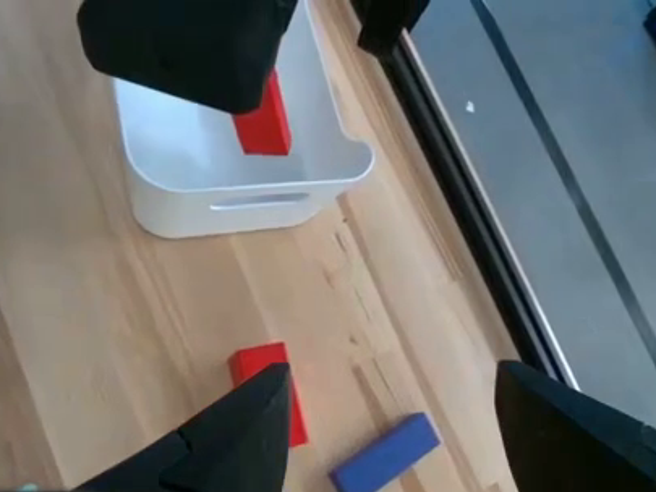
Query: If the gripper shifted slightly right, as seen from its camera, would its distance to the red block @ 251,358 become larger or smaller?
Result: Larger.
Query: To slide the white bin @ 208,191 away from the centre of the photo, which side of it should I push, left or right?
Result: Right.
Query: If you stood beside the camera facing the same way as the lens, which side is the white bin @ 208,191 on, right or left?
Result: Left.
